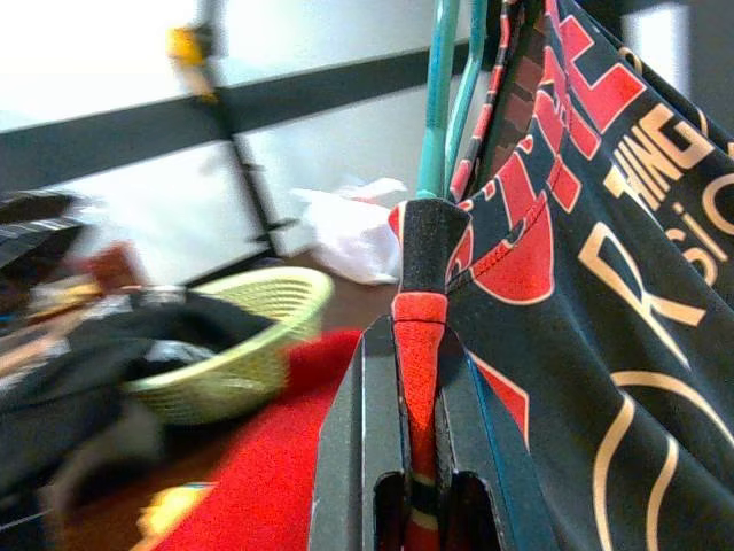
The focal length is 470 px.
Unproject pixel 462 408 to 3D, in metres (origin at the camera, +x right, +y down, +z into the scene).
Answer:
(0.015, 0.022, 0.074)

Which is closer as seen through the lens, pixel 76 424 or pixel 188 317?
pixel 76 424

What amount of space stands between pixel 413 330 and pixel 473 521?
0.031 meters

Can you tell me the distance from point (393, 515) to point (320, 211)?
82.9 centimetres

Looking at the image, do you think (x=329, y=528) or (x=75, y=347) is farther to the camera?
(x=75, y=347)

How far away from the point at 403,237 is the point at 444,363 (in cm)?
2.8

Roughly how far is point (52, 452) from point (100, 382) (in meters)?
0.073

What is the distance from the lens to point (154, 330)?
518 millimetres

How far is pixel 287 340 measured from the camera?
49.9 centimetres

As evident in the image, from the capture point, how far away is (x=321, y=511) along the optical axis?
0.062m

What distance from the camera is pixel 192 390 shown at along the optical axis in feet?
1.556

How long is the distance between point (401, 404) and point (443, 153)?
0.062 metres

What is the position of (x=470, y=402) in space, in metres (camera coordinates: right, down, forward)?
(0.017, 0.022, 0.074)

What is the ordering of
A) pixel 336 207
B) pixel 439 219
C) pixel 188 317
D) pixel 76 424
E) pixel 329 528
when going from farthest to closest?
pixel 336 207 > pixel 188 317 > pixel 76 424 > pixel 439 219 > pixel 329 528

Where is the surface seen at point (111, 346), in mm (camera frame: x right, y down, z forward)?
(-258, 78, 464)

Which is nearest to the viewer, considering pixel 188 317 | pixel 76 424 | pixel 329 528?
pixel 329 528

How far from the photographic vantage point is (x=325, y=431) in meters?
0.073

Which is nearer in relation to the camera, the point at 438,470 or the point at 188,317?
the point at 438,470

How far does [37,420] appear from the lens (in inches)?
16.73

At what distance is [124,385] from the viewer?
1.463ft

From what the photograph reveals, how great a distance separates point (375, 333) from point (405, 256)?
1.6cm

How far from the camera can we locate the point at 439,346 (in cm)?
8.4

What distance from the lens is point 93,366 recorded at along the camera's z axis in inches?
17.60
